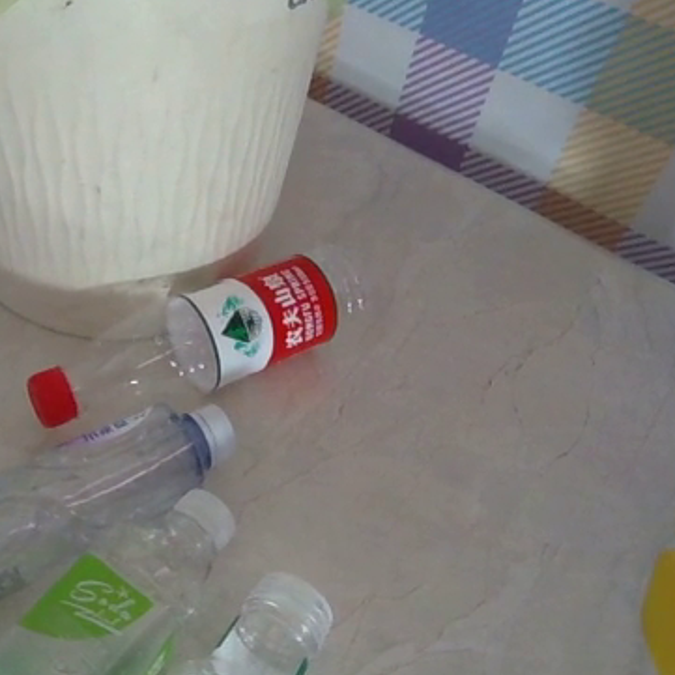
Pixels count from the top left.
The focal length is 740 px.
One person says the red label located at (262, 322) is left of the green label located at (85, 612) in the camera view; another says right. Which word did the correct person use: left or right?

right

Suppose the image were accidentally flipped horizontally. Would the green label located at (85, 612) then show up to the left or right of the red label located at (262, 322)?

right

